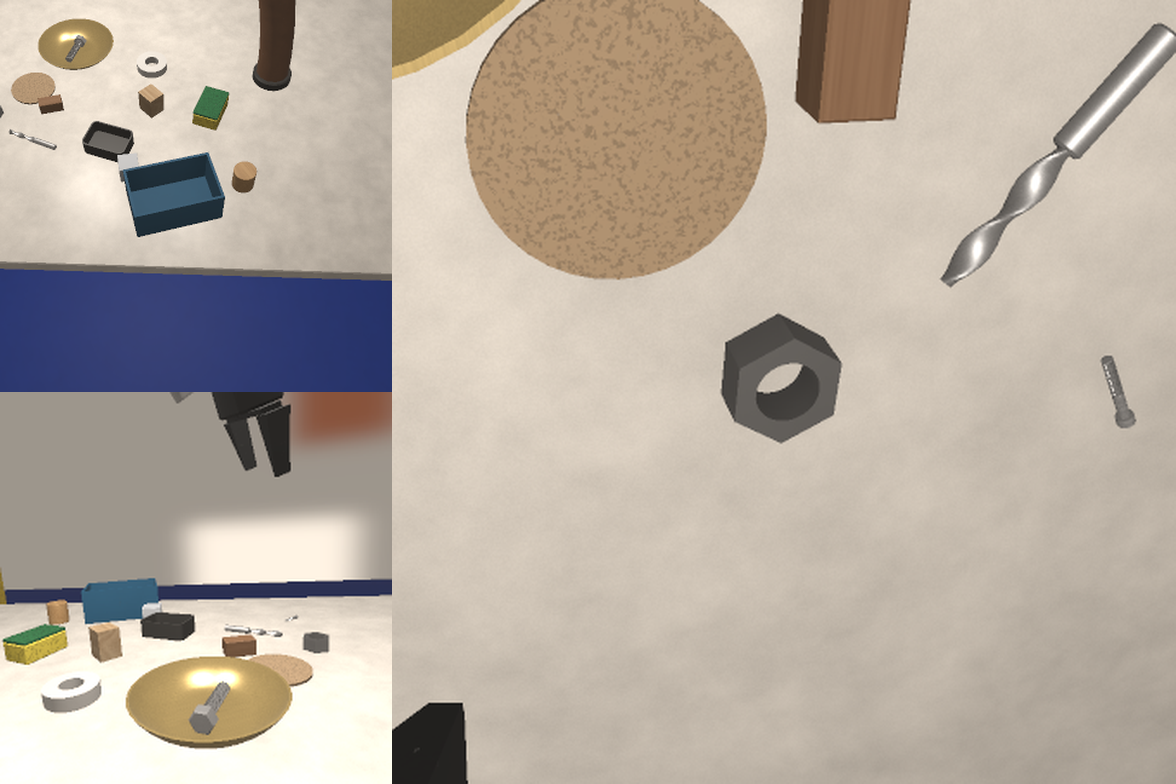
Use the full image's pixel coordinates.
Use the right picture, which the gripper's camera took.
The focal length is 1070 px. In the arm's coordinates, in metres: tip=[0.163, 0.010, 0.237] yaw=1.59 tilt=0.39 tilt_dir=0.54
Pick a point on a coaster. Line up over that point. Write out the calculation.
Coaster: at (615, 132)
Spot straight below the gripper: (590, 90)
Offset right in the picture ≈ 0.008 m
Offset up in the picture ≈ -0.014 m
Picture right, in the arm's axes = (cos(yaw), sin(yaw)) = (cos(1.59), sin(1.59)) = (-0.019, 1.000)
Picture up, in the arm's axes = (-sin(yaw), cos(yaw)) = (-1.000, -0.019)
Move = offset right × picture right + offset up × picture up = 0.008 × (-0.019, 1.000) + (-0.014) × (-1.000, -0.019) = (0.014, 0.008) m
Goal = tip + move = (0.163, 0.010) + (0.014, 0.008) = (0.177, 0.018) m
Length of the move = √(0.014² + 0.008²) = 0.016 m
Lined up already (within 0.02 m)? 0.016 < 0.02, so yes
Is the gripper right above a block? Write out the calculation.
Block: at (852, 58)
Spot straight below the gripper: (590, 90)
Offset right in the picture ≈ 0.077 m
Offset up in the picture ≈ 0.012 m
Picture right, in the arm's axes = (cos(yaw), sin(yaw)) = (cos(1.59), sin(1.59)) = (-0.019, 1.000)
Picture up, in the arm's axes = (-sin(yaw), cos(yaw)) = (-1.000, -0.019)
Move = offset right × picture right + offset up × picture up = 0.077 × (-0.019, 1.000) + 0.012 × (-1.000, -0.019) = (-0.013, 0.077) m
Goal = tip + move = (0.163, 0.010) + (-0.013, 0.077) = (0.150, 0.087) m
Length of the move = √((-0.013)² + 0.077²) = 0.078 m
Lined up (within 0.02 m)? 0.078 ≥ 0.02, so no
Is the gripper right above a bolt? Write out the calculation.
Bolt: at (1117, 394)
Spot straight below the gripper: (590, 90)
Offset right in the picture ≈ 0.215 m
Offset up in the picture ≈ -0.136 m
Picture right, in the arm's axes = (cos(yaw), sin(yaw)) = (cos(1.59), sin(1.59)) = (-0.019, 1.000)
Picture up, in the arm's axes = (-sin(yaw), cos(yaw)) = (-1.000, -0.019)
Move = offset right × picture right + offset up × picture up = 0.215 × (-0.019, 1.000) + (-0.136) × (-1.000, -0.019) = (0.132, 0.218) m
Goal = tip + move = (0.163, 0.010) + (0.132, 0.218) = (0.295, 0.228) m
Length of the move = √(0.132² + 0.218²) = 0.255 m
Lined up (within 0.02 m)? 0.255 ≥ 0.02, so no
